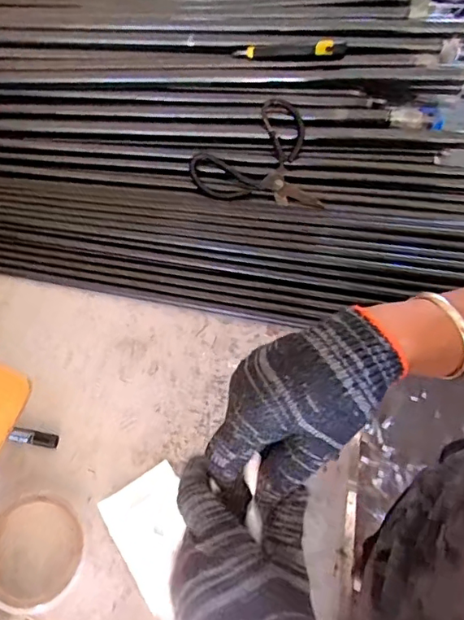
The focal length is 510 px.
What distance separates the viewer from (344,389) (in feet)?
1.017

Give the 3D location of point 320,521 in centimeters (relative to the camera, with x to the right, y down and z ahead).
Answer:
(8.1, 19.7, 51.1)

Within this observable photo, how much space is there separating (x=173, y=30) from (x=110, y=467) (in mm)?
626

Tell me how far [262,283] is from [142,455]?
0.238 m

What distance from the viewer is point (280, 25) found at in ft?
2.409

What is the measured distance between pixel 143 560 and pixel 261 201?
43.6 cm

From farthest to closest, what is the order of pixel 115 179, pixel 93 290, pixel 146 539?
1. pixel 115 179
2. pixel 93 290
3. pixel 146 539

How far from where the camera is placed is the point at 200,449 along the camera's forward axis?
536mm

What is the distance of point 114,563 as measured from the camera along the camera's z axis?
47.9 centimetres

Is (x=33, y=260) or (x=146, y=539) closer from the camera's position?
(x=146, y=539)

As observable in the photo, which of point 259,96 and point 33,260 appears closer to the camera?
point 33,260

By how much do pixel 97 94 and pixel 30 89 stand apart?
0.109 meters

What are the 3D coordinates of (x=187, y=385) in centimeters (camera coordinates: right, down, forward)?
(-5.1, 8.1, 56.8)

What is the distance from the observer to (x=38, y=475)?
1.653ft

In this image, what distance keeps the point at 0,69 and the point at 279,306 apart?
562mm

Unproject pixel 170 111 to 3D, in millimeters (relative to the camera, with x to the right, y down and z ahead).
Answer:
(-90, -288, 714)

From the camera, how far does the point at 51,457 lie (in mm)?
517

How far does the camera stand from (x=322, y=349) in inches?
12.59

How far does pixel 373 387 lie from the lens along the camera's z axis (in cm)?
31.5

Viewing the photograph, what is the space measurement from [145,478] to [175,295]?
8.37 inches

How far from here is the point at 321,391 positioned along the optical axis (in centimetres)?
30.9

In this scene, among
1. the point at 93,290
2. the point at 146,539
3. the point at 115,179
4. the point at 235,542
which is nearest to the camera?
the point at 235,542
